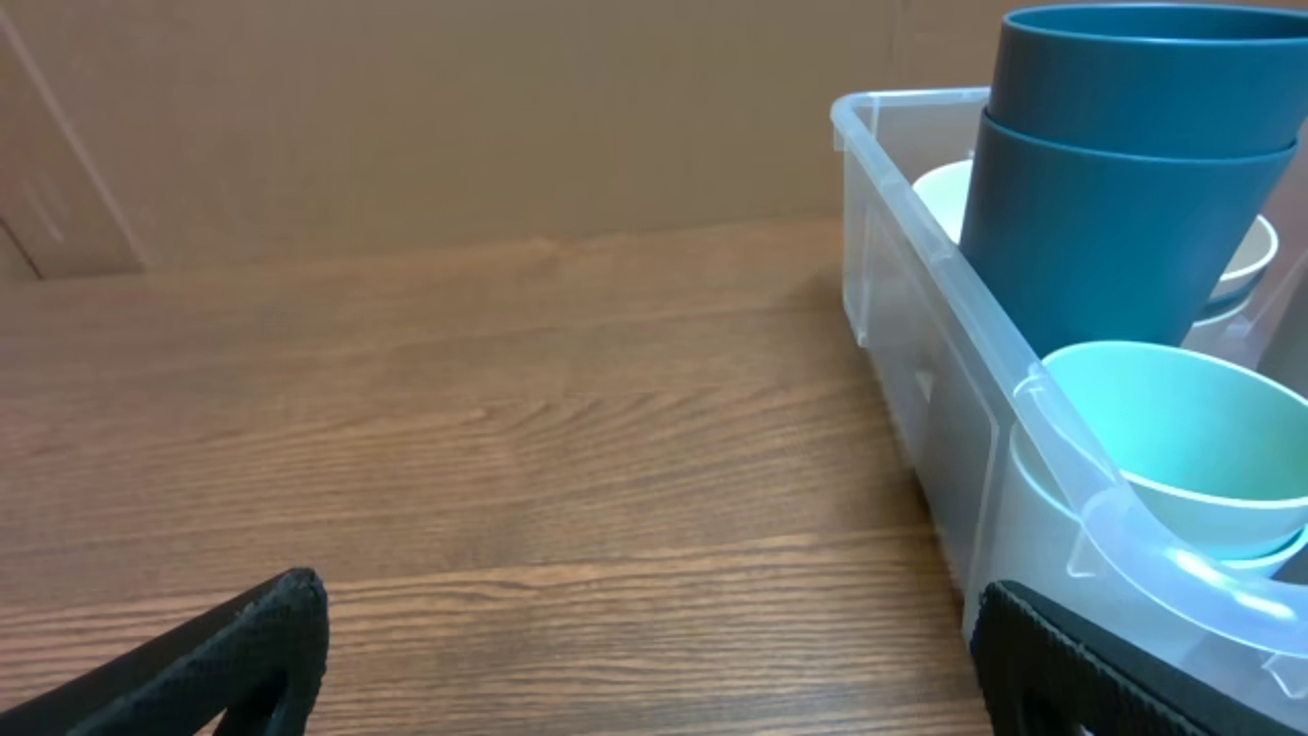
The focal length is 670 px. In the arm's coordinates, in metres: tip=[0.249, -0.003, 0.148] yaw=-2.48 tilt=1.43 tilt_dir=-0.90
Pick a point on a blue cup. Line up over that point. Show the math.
Blue cup: at (1100, 238)
Where the gripper would land: below the picture
Offset right in the picture: about 0.140 m
Offset up in the picture: about 0.137 m
Picture right, in the arm's axes = (cos(yaw), sin(yaw)) = (cos(-2.48), sin(-2.48)) = (-0.789, -0.614)
Picture up, in the arm's axes = (-sin(yaw), cos(yaw)) = (0.614, -0.789)
Move = offset right * picture right + offset up * picture up = 0.140 * (-0.789, -0.614) + 0.137 * (0.614, -0.789) = (-0.026, -0.194) m
New position = tip + move = (0.249, -0.003) + (-0.026, -0.194) = (0.223, -0.197) m
Distance to move = sqrt((-0.026)^2 + (-0.194)^2) = 0.196 m
Lined up before the move (within 0.02 m)? 0.196 >= 0.02, so no
